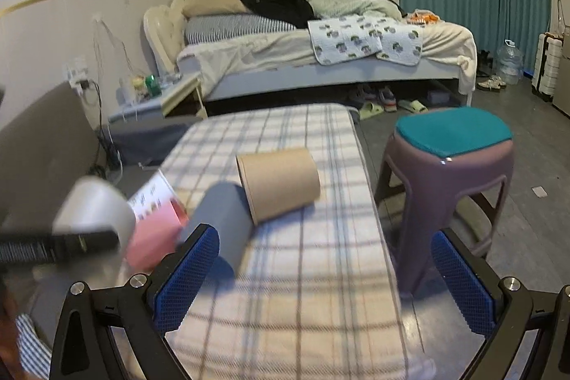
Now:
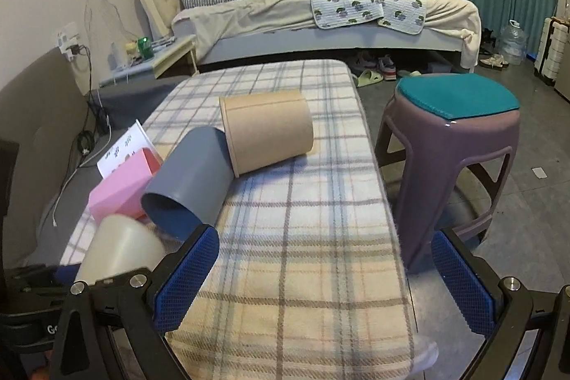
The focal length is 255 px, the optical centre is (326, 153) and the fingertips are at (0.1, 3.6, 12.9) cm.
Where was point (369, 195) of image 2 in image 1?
[369, 238]
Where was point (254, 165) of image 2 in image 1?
[270, 215]
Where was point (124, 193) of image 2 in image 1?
[154, 240]
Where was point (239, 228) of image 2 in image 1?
[259, 268]
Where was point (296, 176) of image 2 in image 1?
[306, 222]
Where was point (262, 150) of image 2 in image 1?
[276, 203]
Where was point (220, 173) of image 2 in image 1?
[241, 223]
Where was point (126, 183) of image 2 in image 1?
[155, 230]
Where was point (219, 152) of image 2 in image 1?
[240, 205]
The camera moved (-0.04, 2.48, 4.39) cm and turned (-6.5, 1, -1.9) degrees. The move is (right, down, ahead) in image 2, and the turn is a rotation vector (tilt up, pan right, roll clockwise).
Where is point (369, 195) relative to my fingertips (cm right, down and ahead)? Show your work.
In image 1: (369, 238)
Lens distortion: too large to triangulate
Depth ≈ 24.5 cm
Right of the camera = (x - centre x) * depth / focal length = (369 - 326) * 24.5 / 255 = 4.1 cm
Down from the camera = (y - centre y) * depth / focal length = (195 - 153) * 24.5 / 255 = 4.0 cm
From the fingertips = (right, down, depth) - fingertips = (4.1, 4.0, 24.5) - (0.1, 3.6, 12.9) = (4.0, 0.4, 11.6) cm
Would the fingertips close on that exact spot? no
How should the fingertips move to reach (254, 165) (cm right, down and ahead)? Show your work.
In image 1: (270, 215)
Lens distortion: too large to triangulate
Depth ≈ 25.1 cm
Right of the camera ≈ -7.3 cm
Down from the camera ≈ 1.2 cm
From the fingertips = (right, down, depth) - fingertips = (-7.3, 1.2, 25.1) - (0.1, 3.6, 12.9) = (-7.4, -2.4, 12.2) cm
Would the fingertips close on that exact spot? no
